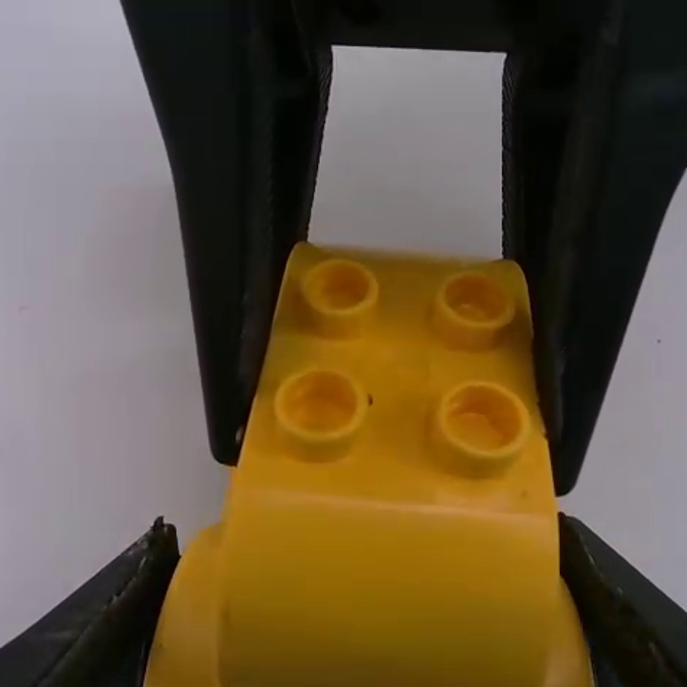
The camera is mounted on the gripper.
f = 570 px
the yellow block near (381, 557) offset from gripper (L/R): 0.004 m right
